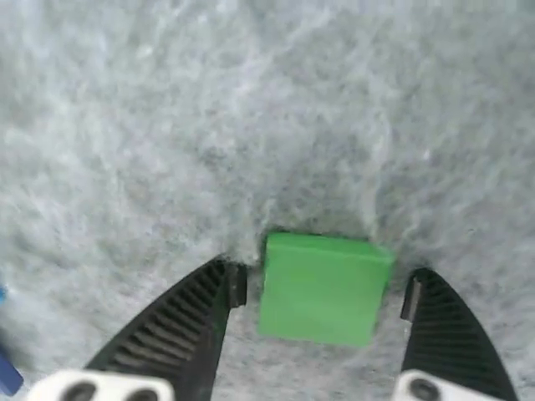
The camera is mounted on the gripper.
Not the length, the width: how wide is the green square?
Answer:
3.5 centimetres.
